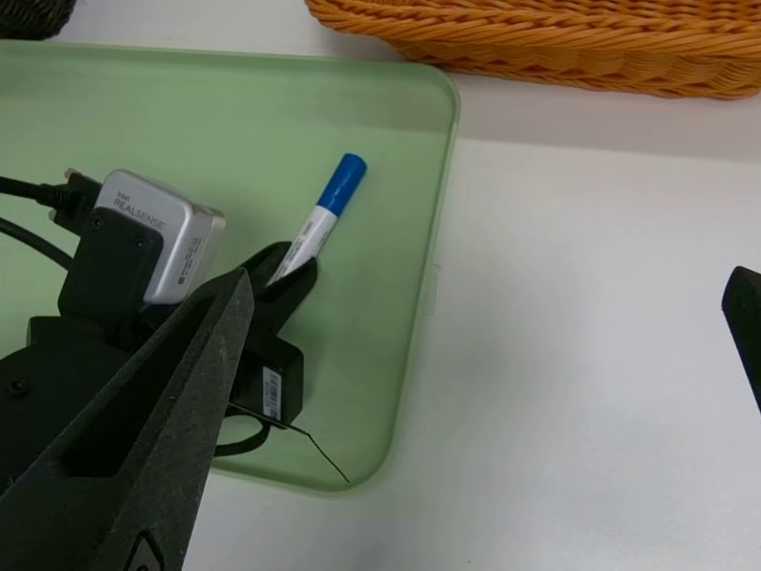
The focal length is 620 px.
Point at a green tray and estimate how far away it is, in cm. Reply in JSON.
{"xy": [233, 125], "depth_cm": 41.7}
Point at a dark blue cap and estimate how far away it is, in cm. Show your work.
Position in the image: (353, 168)
Opposite edges: (328, 210), (359, 157)
Size in the image = sqrt((359 - 328)**2 + (210 - 157)**2) = 61 px
True size ~ 3.8 cm
Distance = focal length * true size / size in the image = 620 * 3.8 / 61 = 38.6 cm
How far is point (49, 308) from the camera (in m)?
0.397
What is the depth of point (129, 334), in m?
0.236
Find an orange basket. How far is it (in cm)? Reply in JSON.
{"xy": [709, 30], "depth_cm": 29.1}
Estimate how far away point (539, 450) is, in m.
0.331
